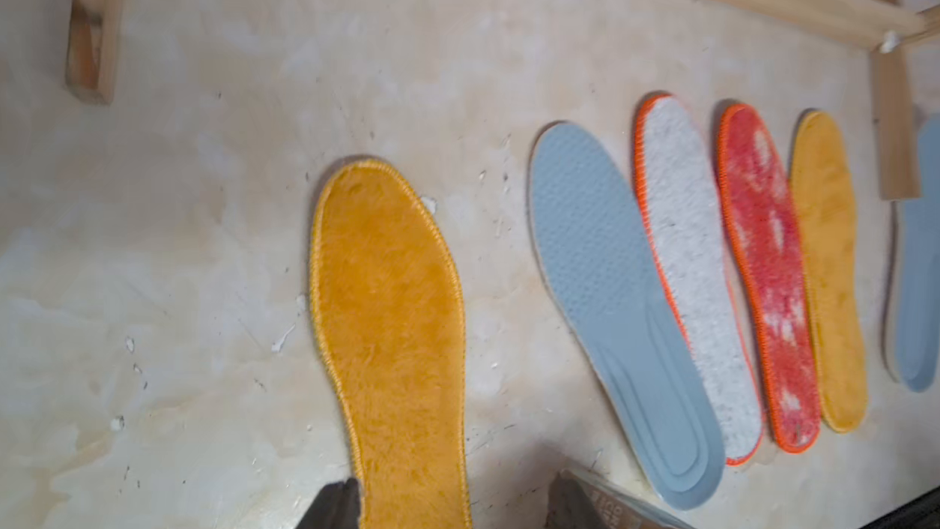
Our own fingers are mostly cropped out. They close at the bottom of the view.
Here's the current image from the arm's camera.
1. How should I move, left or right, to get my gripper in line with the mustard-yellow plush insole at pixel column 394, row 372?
left
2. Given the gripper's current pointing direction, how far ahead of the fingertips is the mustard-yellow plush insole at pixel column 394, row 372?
roughly 137 millimetres
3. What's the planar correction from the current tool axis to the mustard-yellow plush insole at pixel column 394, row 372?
left by 26 millimetres; down by 91 millimetres
